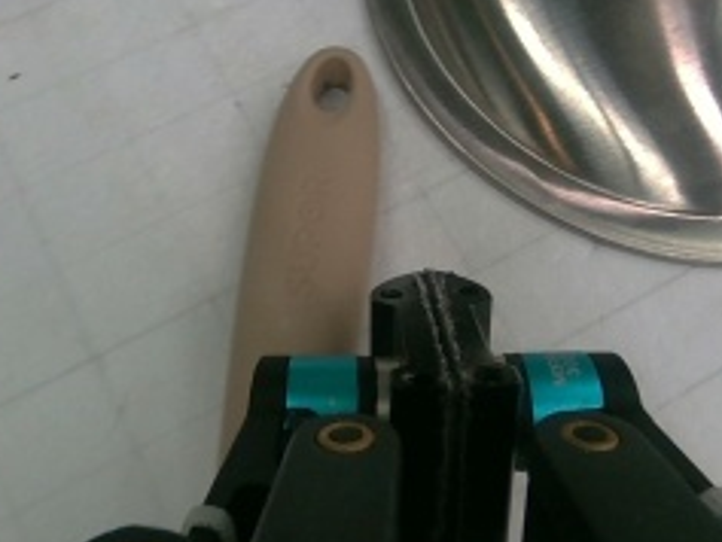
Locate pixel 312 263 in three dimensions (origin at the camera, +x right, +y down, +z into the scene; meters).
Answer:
(-0.008, -0.001, 0.113)

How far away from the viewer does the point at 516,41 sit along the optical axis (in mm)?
141

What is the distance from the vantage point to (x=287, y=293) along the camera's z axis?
10.8 centimetres

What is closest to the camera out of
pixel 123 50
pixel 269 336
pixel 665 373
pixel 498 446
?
pixel 498 446

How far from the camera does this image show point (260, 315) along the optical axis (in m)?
0.109

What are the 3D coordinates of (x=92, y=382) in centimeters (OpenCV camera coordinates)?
(-5.0, 2.1, 12.2)

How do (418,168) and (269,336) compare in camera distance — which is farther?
(418,168)

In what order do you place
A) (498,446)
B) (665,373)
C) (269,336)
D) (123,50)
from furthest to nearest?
(123,50) > (665,373) > (269,336) > (498,446)

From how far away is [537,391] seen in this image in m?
0.072

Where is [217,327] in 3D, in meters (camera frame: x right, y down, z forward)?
(-0.027, 0.011, 0.126)

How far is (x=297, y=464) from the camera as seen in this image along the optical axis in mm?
60

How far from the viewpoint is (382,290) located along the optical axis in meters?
0.089

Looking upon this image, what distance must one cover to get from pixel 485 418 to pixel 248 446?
2.6 cm

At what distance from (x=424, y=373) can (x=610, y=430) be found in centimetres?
1.9

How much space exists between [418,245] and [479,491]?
0.066 m

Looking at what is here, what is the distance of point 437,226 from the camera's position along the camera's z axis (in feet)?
0.436

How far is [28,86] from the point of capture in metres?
0.142

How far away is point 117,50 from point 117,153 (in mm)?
25

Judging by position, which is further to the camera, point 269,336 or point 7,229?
point 7,229

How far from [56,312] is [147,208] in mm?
27

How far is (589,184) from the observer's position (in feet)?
0.431

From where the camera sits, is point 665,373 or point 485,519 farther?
point 665,373
